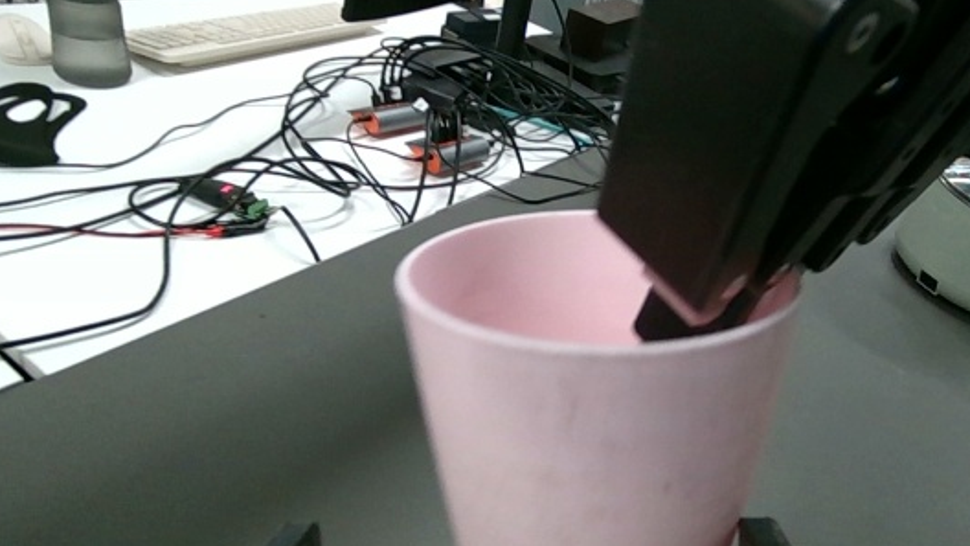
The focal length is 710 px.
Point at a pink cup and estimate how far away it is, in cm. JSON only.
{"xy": [594, 449], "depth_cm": 13.5}
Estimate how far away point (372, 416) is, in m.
0.544
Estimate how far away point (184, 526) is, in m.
0.437
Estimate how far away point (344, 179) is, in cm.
81.5
